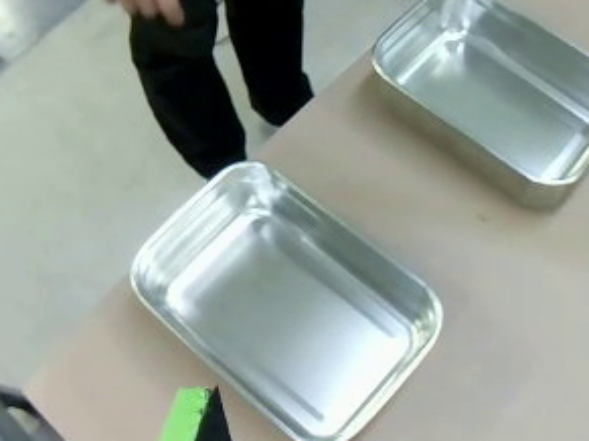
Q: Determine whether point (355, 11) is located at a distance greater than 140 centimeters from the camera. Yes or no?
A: Yes.
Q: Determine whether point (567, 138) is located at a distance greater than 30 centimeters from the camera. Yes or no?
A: Yes.
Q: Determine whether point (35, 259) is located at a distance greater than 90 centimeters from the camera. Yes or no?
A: Yes.
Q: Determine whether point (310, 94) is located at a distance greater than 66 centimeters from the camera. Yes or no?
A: Yes.
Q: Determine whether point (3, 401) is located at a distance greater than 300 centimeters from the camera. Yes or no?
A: No.
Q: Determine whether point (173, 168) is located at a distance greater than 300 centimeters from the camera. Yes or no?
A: No.
